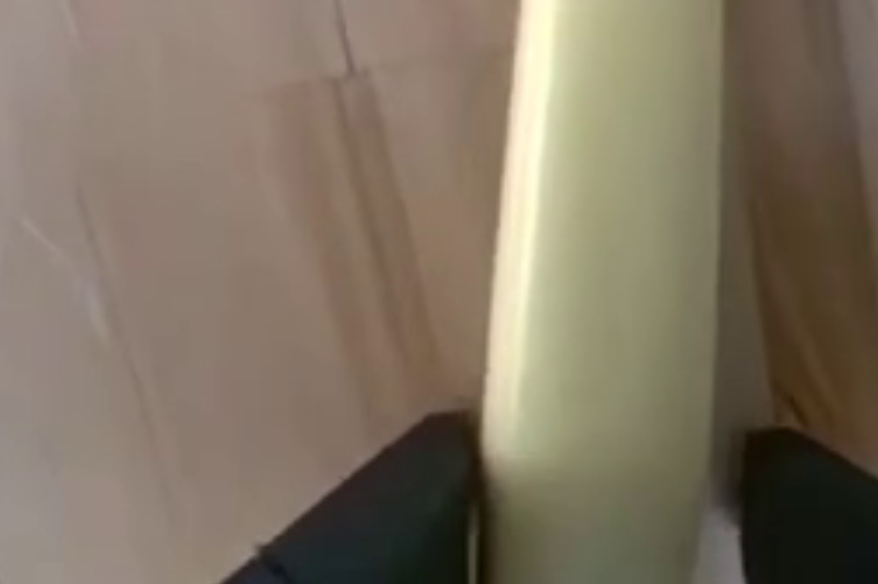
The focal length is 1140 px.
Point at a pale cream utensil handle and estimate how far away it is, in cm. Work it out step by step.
Position in the image: (606, 239)
Edge pixels: (504, 178), (720, 187)
Size in pixels = sqrt((720 - 504)^2 + (187 - 178)^2) = 216 px
True size ≈ 1.6 cm
Distance from the camera = focal length * true size / size in pixels = 1140 * 1.6 / 216 = 8.4 cm
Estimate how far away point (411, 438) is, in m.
0.10
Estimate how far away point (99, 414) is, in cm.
10.5
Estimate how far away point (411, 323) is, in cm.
10.1
